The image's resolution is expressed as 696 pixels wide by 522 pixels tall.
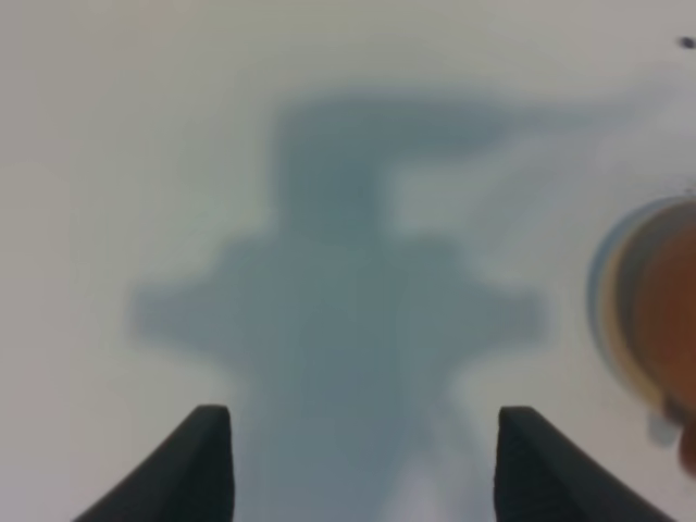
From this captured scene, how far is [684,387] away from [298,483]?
169 mm

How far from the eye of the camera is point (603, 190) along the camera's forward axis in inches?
12.58

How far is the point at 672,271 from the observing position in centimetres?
28.1

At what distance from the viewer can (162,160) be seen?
0.33 metres

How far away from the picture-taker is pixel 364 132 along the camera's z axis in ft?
1.09

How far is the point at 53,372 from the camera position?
31.1cm

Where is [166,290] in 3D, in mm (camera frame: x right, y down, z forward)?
(-86, 15, 318)

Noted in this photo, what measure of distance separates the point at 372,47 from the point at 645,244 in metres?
0.16

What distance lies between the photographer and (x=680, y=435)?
296 mm

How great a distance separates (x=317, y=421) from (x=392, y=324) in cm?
5.6

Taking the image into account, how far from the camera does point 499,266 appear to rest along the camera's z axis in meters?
0.31

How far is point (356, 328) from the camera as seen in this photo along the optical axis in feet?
1.02

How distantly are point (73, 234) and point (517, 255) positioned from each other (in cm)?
21.5

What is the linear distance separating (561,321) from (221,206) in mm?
171

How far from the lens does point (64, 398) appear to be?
0.31 metres

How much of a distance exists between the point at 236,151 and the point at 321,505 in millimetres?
172

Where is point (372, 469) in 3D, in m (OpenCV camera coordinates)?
(0.011, 0.094, 0.297)

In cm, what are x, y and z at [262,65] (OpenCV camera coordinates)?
(-4.4, -9.9, 34.1)
